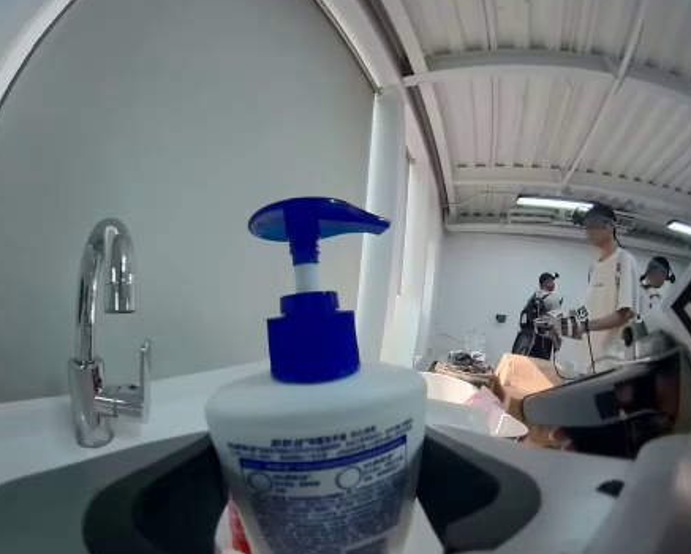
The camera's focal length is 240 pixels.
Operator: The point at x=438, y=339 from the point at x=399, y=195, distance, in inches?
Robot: 127.7 inches
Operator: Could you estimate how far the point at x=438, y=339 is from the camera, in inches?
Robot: 157.1 inches
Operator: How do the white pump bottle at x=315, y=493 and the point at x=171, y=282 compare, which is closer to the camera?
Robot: the white pump bottle at x=315, y=493
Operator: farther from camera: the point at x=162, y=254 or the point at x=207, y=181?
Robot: the point at x=207, y=181
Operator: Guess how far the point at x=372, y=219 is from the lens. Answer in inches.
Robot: 3.2 inches
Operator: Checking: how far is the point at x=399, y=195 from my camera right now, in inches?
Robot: 58.2 inches
